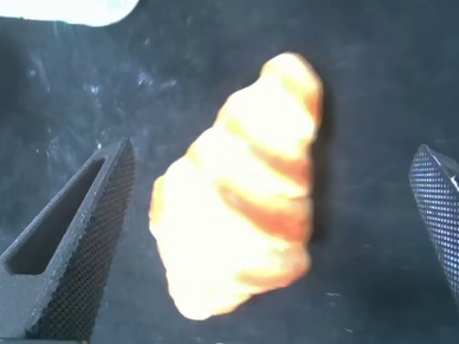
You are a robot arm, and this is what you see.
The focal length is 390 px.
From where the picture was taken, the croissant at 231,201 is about 16.9 centimetres away.
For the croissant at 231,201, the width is 7.6 centimetres.
